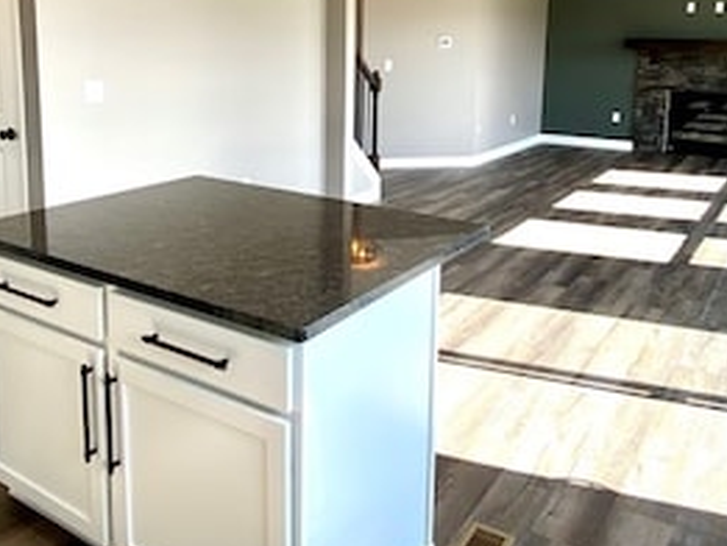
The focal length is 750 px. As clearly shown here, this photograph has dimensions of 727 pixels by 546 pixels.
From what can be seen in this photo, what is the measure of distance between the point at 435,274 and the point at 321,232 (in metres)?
0.33

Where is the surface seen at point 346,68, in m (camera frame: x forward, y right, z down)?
(5.55, -0.13, -1.60)

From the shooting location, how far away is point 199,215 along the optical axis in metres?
2.24

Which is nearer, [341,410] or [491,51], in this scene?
[341,410]

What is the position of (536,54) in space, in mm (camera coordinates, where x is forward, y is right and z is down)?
(9361, 2233, -2882)

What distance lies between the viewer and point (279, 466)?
5.37 feet

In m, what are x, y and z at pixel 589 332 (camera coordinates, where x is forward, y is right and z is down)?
(3.84, 1.11, 0.25)

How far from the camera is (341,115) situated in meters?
5.61

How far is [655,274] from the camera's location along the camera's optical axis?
472 cm

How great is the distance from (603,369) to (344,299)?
218 centimetres

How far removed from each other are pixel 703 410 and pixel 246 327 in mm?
2239

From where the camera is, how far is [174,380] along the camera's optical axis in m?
1.76

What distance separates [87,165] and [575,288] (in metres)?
2.81

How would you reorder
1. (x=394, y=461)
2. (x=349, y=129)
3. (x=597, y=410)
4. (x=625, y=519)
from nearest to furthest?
1. (x=394, y=461)
2. (x=625, y=519)
3. (x=597, y=410)
4. (x=349, y=129)

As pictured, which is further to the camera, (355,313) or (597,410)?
(597,410)

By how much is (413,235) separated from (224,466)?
737mm

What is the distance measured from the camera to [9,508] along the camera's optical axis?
96.4 inches

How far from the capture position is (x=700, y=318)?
404cm

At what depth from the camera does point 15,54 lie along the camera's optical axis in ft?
11.5

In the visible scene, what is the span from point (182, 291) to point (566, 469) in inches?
65.4

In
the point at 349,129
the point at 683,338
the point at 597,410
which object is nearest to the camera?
the point at 597,410

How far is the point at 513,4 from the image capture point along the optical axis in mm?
8584
